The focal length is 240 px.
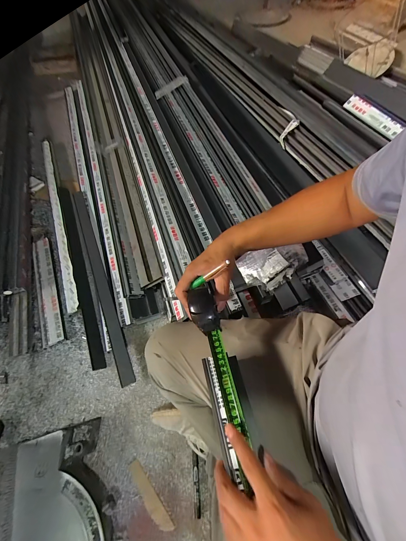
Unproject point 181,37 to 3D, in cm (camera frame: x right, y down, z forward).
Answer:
(-15.3, -166.3, 171.2)

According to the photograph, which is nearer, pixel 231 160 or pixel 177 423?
pixel 177 423

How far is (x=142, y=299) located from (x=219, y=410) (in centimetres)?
49.0

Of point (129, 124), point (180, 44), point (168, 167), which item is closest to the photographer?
point (168, 167)

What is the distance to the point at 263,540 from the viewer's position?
231 mm

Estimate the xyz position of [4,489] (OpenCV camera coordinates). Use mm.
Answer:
(-415, 459, 503)

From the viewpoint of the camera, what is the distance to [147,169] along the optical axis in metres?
0.960

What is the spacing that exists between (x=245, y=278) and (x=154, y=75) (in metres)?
1.337

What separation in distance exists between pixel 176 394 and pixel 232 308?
0.823 ft

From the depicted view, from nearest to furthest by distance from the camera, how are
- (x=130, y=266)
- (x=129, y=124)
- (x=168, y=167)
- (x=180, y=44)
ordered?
(x=130, y=266) → (x=168, y=167) → (x=129, y=124) → (x=180, y=44)

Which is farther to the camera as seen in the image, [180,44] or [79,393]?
[180,44]

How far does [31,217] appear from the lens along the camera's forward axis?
3.458ft

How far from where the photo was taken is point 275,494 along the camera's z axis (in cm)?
24.8

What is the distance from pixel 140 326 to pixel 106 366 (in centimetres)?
15.2

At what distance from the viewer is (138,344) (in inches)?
29.57

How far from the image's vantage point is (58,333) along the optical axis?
753 millimetres

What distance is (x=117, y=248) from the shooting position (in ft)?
2.683

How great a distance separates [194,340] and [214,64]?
5.445ft

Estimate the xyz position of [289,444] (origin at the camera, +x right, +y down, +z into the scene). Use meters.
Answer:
(0.128, 0.256, 0.354)

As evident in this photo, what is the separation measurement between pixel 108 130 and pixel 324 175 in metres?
1.004

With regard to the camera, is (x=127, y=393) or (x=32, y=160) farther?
(x=32, y=160)

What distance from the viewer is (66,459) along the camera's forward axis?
22.18 inches

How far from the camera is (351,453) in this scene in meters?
0.235
